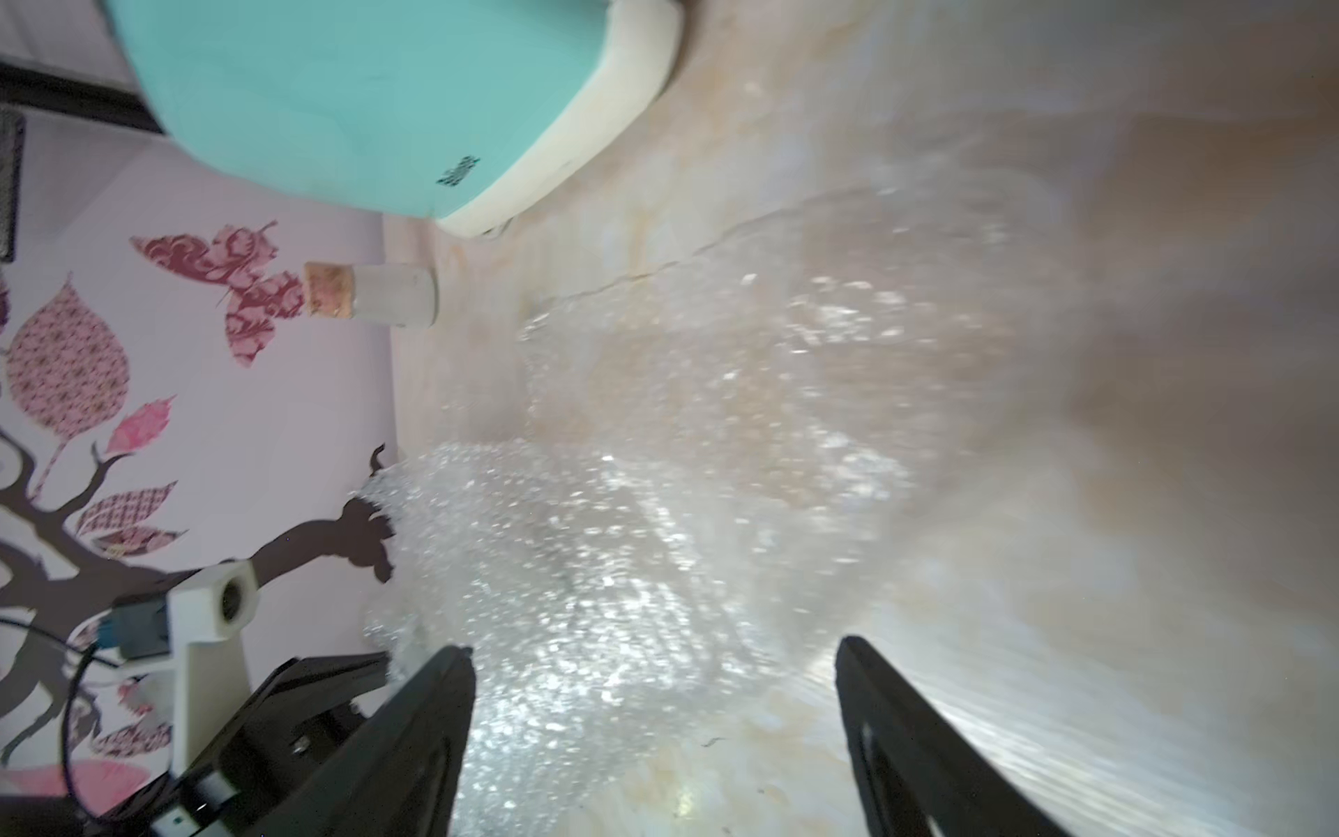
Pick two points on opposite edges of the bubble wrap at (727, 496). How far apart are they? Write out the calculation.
Actual span ≈ 20.2 cm
Opposite edges: (598, 292), (826, 653)
Apparent span = √((826 - 598)² + (653 - 292)²) = 427 px
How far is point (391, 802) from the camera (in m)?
0.076
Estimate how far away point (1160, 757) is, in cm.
11.0
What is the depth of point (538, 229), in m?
0.330
